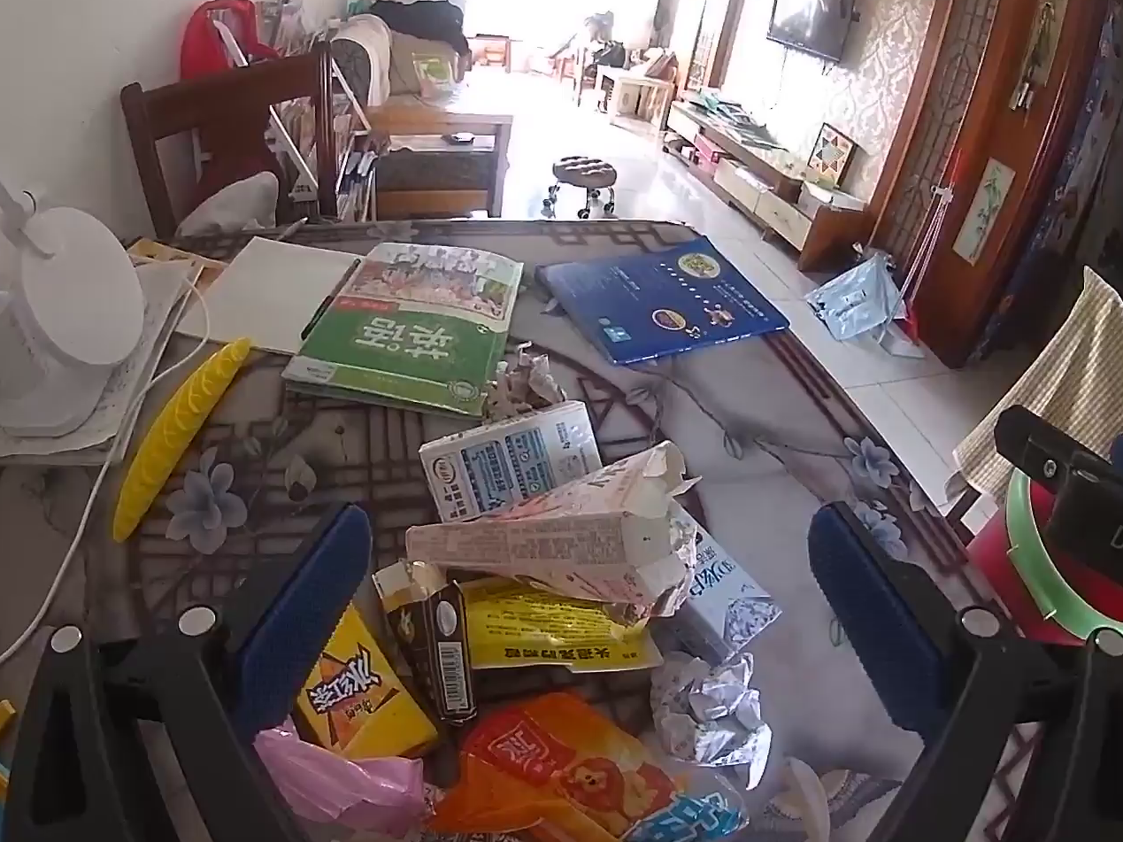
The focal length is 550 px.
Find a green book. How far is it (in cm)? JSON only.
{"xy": [414, 326], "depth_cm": 49.3}
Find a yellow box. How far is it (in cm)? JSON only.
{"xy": [350, 689], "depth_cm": 20.8}
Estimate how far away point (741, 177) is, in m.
2.98
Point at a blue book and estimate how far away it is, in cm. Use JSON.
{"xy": [661, 301], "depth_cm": 61.1}
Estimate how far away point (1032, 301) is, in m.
2.08
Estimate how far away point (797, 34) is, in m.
2.75
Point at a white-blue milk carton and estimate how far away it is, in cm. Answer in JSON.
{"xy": [507, 460], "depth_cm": 33.4}
